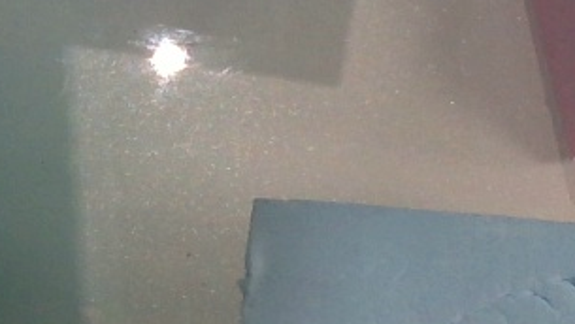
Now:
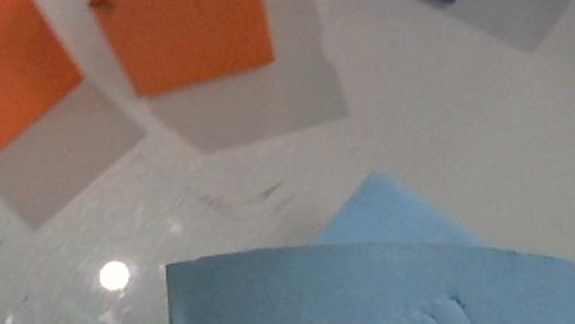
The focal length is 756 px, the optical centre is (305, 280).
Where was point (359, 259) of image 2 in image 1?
moved
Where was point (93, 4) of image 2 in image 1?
out of view
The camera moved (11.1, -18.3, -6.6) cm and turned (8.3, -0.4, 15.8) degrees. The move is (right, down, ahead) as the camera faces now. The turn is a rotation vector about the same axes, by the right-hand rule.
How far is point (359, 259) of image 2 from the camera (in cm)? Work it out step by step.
Match in image 1: it moved, so can't triangulate
Estimated depth ≈ 8.4 cm
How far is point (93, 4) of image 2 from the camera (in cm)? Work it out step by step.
Match in image 1: out of view, so can't triangulate
Estimated depth ≈ 25.4 cm
